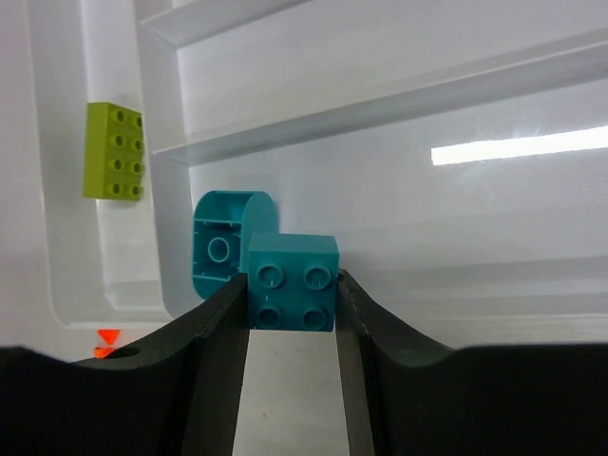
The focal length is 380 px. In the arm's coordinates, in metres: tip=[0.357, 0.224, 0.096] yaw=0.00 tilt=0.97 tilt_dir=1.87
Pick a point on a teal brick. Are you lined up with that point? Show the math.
Teal brick: pixel (293, 282)
Where the gripper would land, going straight down: (292, 279)
Gap right in the image ≈ 0.008 m
Gap up in the image ≈ 0.000 m
Image right, in the arm's axes = (cos(yaw), sin(yaw)) = (cos(0.00), sin(0.00)) = (1.000, 0.000)
Image up, in the arm's axes = (-sin(yaw), cos(yaw)) = (0.000, 1.000)
Move = gap right × image right + gap up × image up = 0.008 × (1.000, 0.000) + 0.000 × (0.000, 1.000) = (0.008, 0.000) m
New position = tip + move = (0.357, 0.224) + (0.008, 0.000) = (0.365, 0.224) m
Length of the move = √(0.008² + 0.000²) = 0.008 m
Lined up (within 0.02 m)? 0.008 < 0.02, so yes
